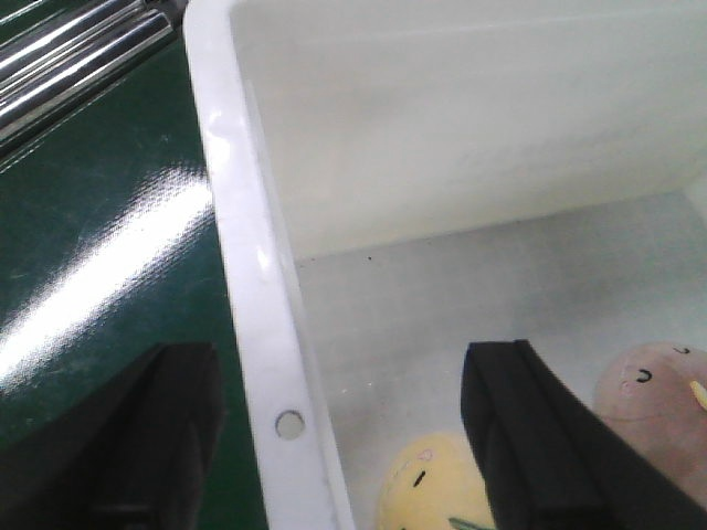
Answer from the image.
Tell me which of the point at (x=351, y=63) and the pink-brown ball near (x=654, y=394) sits nearer to the lens.
[1] the pink-brown ball near (x=654, y=394) [2] the point at (x=351, y=63)
-> [2] the point at (x=351, y=63)
What distance separates the pink-brown ball near (x=654, y=394) from the cream-yellow ball near (x=429, y=488)?
[1] 470 millimeters [2] 139 millimeters [3] 256 millimeters
-> [2] 139 millimeters
The point at (x=183, y=489) and the point at (x=108, y=501): distance? Report lengths in millimeters.
-> 16 millimeters.
Looking at this photo, what's the depth of the cream-yellow ball near (x=429, y=488)?
[1] 615 millimeters [2] 302 millimeters
-> [2] 302 millimeters
The point at (x=380, y=49) vs the point at (x=352, y=383): is the first one farther from the camera?
[1] No [2] Yes
-> [1] No
how far apart the point at (x=380, y=49) and the point at (x=661, y=457)
[1] 263 millimeters [2] 504 millimeters [3] 137 millimeters
-> [1] 263 millimeters
Depth of the point at (x=108, y=501) from the viewer?
[1] 73 millimeters [2] 123 millimeters
-> [1] 73 millimeters
